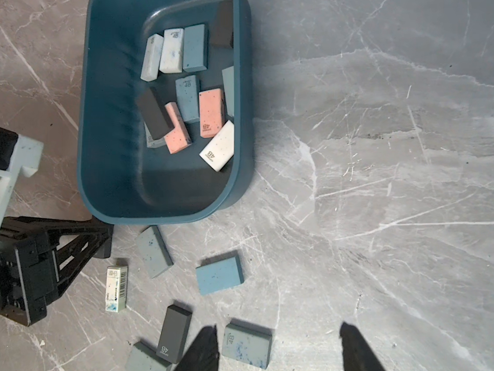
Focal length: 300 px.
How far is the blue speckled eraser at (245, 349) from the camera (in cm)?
26.2
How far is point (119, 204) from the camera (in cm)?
29.3
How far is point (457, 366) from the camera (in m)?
0.233
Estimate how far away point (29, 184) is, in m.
0.380
